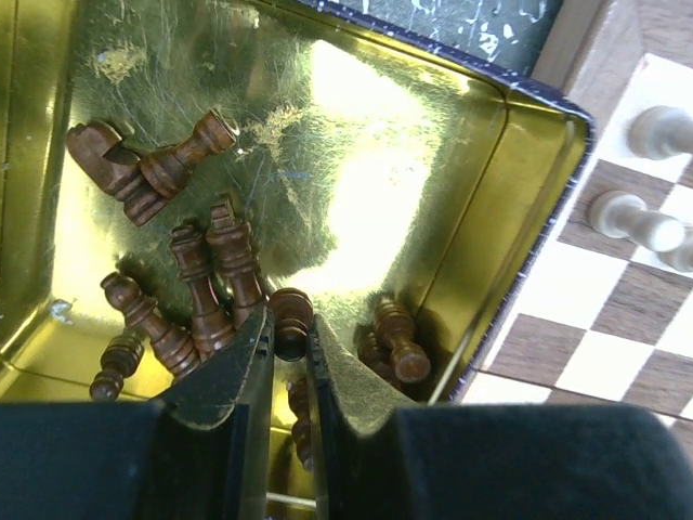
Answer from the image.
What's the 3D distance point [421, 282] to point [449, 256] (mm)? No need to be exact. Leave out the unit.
16
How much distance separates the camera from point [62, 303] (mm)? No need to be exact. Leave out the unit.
178
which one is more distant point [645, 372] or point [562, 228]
point [645, 372]
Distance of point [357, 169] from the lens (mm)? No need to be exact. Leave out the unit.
173
